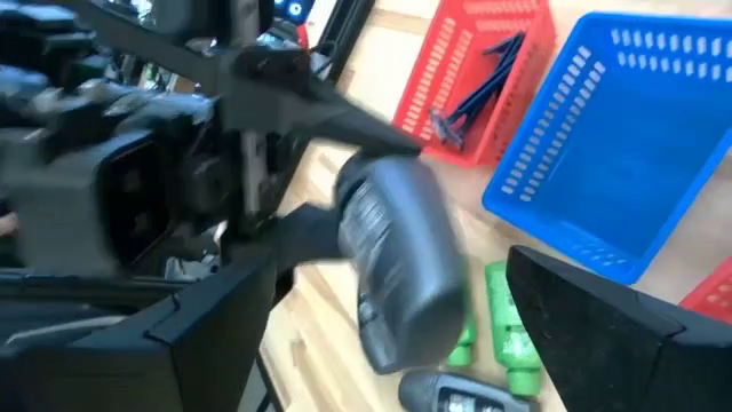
Input: Looking at this photo directly, which side of the picture is the green tube at (x=515, y=349) on, right or left?
Output: right
Input: To slide the green tube at (x=515, y=349) to the horizontal centre of the photo, which way should it move, right or left?
Output: left
